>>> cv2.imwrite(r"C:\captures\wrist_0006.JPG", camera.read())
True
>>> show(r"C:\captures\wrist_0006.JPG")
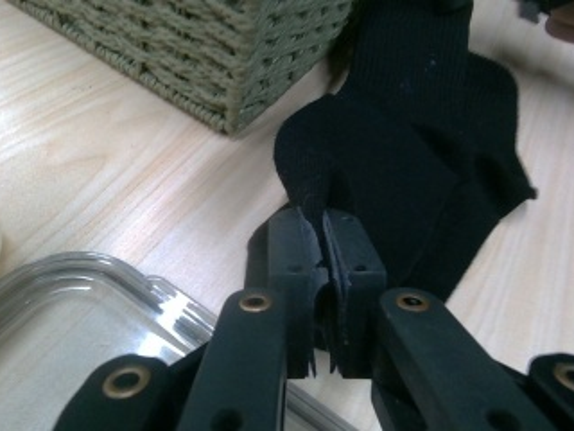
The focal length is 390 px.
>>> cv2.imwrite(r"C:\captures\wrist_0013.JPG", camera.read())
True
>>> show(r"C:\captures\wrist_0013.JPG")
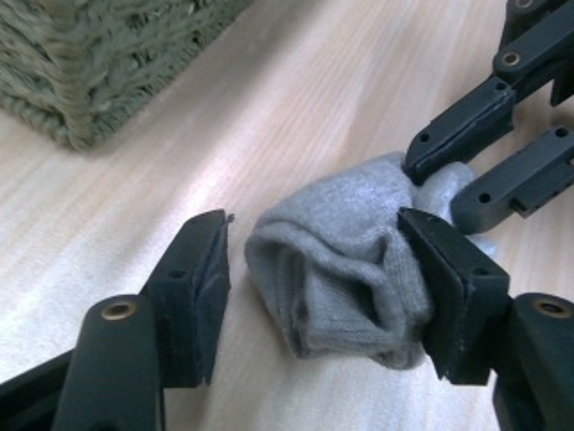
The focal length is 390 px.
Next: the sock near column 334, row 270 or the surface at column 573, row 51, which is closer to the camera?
sock near column 334, row 270

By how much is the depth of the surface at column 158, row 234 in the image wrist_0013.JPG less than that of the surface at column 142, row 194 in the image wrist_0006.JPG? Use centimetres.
5.5

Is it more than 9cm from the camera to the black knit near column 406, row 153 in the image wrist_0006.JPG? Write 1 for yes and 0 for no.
1

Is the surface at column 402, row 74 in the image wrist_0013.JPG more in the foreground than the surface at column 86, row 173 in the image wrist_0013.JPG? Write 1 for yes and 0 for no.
0

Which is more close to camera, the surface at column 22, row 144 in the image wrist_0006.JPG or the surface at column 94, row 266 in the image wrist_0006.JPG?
surface at column 94, row 266 in the image wrist_0006.JPG

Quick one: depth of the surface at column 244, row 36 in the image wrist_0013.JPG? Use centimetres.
15.6

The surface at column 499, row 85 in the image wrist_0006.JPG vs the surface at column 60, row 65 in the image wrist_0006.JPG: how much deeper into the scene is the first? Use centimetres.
7.6

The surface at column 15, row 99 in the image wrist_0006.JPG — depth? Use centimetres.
17.4

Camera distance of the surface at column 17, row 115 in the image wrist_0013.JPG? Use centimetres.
10.9

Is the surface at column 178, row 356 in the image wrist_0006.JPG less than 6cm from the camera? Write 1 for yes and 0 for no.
0

